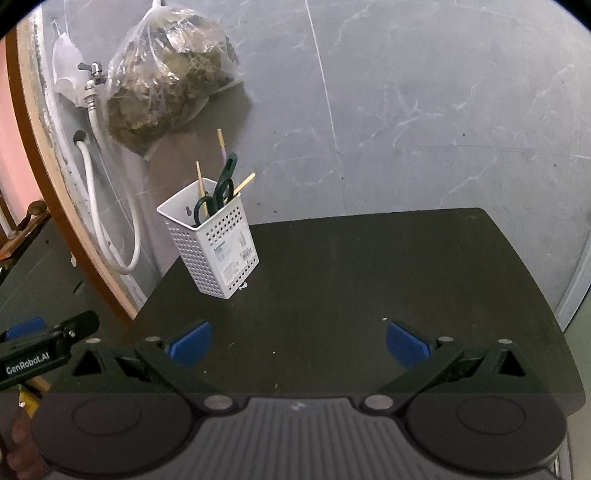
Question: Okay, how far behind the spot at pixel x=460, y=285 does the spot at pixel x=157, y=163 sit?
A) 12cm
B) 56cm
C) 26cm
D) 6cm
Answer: C)

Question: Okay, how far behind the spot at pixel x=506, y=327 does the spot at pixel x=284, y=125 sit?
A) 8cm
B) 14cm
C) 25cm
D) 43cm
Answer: C)

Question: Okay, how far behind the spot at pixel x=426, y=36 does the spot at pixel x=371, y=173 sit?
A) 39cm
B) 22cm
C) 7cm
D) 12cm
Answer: B)

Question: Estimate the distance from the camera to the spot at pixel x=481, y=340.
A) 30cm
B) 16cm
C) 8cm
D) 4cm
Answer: A)

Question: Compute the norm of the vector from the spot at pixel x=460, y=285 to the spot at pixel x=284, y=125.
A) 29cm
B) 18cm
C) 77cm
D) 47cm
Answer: D)

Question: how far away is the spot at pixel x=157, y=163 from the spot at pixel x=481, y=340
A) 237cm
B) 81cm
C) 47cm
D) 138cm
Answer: B)

